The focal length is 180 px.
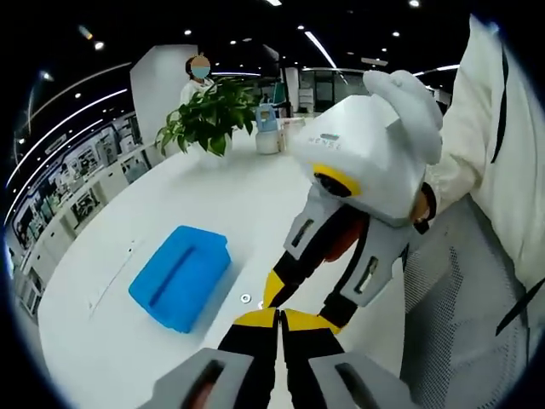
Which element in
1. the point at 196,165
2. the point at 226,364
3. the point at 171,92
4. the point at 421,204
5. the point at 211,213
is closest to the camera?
the point at 226,364

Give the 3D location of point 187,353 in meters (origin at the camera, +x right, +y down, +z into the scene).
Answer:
(-0.132, 0.191, 0.174)

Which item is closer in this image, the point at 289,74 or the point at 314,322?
the point at 314,322

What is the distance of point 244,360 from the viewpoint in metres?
0.050

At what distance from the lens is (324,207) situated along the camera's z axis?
13.8 centimetres

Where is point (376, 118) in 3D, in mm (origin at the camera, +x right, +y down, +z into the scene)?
(43, -45, 63)

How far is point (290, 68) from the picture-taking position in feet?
11.665

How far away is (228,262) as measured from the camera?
0.293 m

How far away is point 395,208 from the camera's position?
0.075 metres

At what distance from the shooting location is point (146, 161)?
229.6cm

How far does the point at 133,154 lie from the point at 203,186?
2097 millimetres

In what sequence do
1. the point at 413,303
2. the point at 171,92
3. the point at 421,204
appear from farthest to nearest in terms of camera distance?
the point at 171,92 > the point at 413,303 > the point at 421,204

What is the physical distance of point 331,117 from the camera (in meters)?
0.075

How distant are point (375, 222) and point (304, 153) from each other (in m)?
0.066

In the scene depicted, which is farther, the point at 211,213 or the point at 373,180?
the point at 211,213

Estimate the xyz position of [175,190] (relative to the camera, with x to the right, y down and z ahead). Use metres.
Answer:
(-0.363, -0.095, 0.537)

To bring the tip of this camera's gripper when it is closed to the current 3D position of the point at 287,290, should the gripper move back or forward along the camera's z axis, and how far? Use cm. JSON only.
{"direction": "forward", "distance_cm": 3.2}

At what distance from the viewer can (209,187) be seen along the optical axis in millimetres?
521

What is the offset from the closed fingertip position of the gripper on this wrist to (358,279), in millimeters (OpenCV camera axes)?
(49, -17, -7)

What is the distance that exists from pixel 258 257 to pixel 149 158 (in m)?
3.057

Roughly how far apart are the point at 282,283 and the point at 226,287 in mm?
154

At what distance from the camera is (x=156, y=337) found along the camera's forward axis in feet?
0.604

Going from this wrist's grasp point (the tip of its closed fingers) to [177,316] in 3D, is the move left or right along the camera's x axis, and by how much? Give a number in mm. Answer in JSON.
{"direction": "left", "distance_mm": 135}

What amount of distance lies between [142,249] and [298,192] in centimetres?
42.1

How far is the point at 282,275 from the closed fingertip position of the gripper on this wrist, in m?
0.034

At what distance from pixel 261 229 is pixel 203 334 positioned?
0.737 feet

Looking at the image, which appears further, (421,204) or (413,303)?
(413,303)
